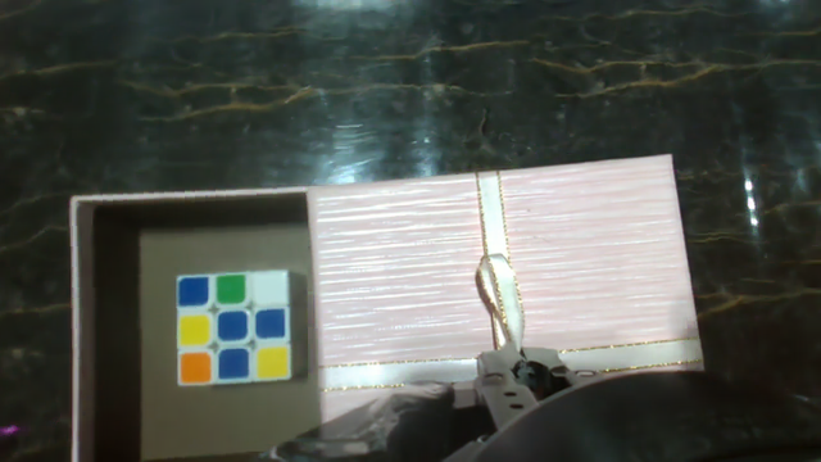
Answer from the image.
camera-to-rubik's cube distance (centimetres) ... 32.9
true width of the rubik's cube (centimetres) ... 6.3
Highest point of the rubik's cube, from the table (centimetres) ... 2.8
